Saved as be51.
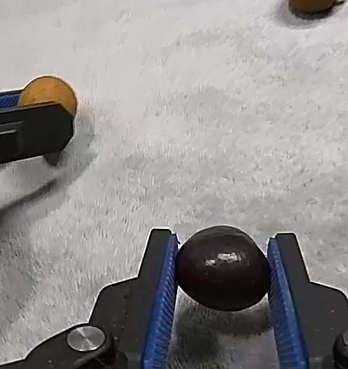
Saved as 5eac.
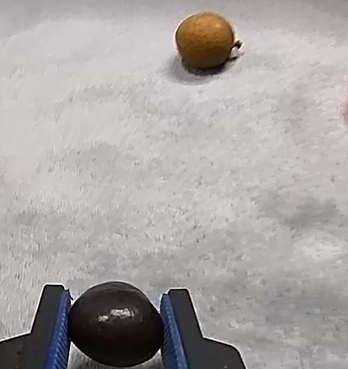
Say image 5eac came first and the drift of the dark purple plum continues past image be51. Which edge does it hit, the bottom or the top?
the top
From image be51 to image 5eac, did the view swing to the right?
yes
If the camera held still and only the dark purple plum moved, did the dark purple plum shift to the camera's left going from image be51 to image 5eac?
yes
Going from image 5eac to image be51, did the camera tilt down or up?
down
